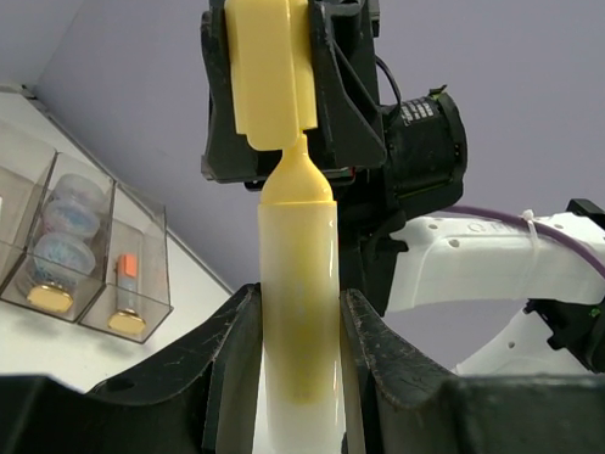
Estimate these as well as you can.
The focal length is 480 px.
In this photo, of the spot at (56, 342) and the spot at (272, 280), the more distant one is the spot at (56, 342).
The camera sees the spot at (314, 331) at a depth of 5.5 inches.
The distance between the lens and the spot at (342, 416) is 5.7 inches.
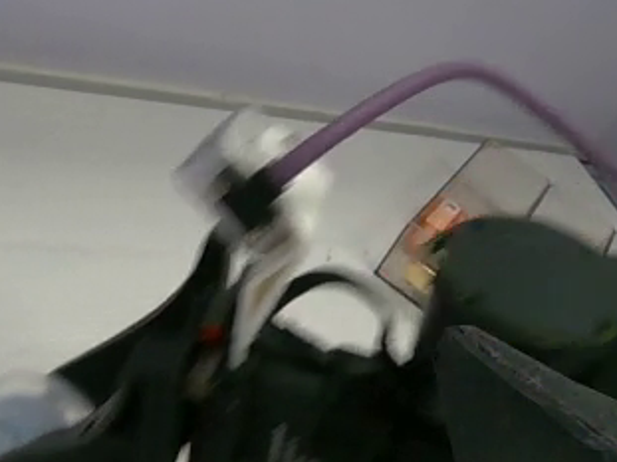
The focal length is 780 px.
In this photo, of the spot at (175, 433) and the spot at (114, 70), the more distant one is the spot at (114, 70).
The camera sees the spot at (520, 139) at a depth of 40.1 inches.
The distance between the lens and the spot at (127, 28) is 28.4 inches.
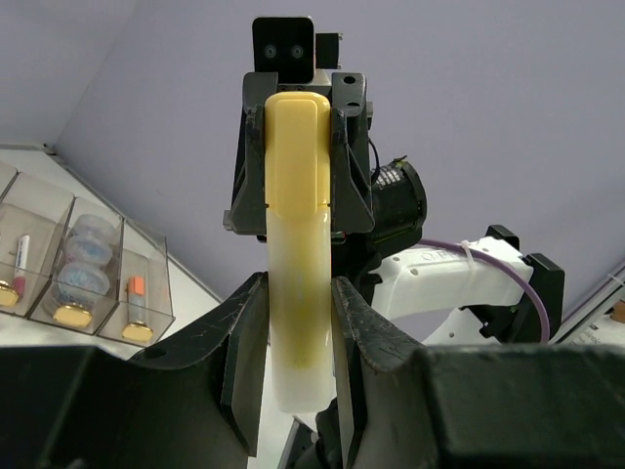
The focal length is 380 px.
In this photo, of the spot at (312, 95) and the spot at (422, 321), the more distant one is the spot at (422, 321).
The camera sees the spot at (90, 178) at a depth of 32.4 inches.
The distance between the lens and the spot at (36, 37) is 24.8 inches.
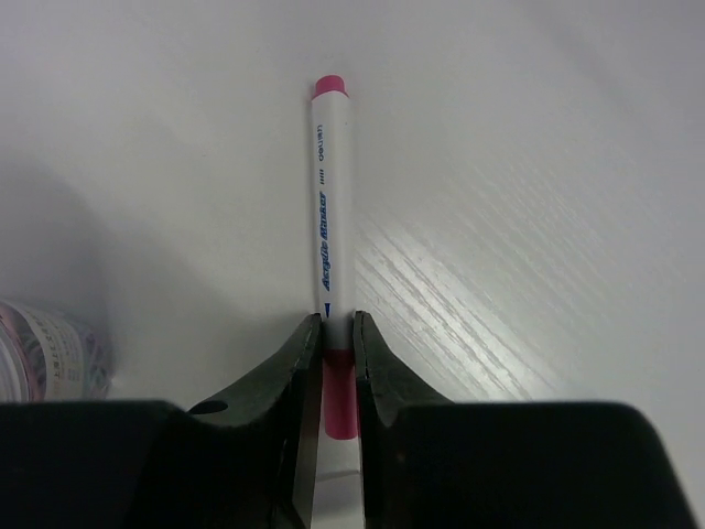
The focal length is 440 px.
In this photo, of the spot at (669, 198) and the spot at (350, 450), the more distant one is the spot at (669, 198).
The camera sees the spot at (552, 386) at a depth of 6.8 inches.
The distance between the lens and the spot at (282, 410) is 2.9 inches.
